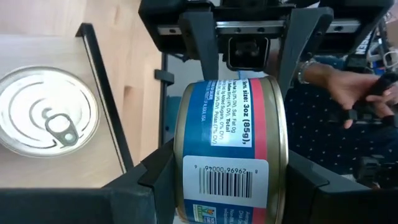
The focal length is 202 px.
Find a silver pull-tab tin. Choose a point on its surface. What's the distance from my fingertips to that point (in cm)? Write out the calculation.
Where the fingertips would meet: pixel (219, 149), depth: about 11.0 cm
Silver pull-tab tin: pixel (46, 121), depth: about 18.5 cm
Forward = object depth - fingertip depth = 18.5 - 11.0 = 7.5 cm
Right of the fingertips: about -15.4 cm
Down from the fingertips: about -1.2 cm
Total distance = sqrt(forward^2 + right^2 + down^2) = sqrt(7.5^2 + (-15.4)^2 + (-1.2)^2) = 17.2 cm
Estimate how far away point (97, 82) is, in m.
0.256
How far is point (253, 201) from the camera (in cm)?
7.6
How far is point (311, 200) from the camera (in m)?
0.060
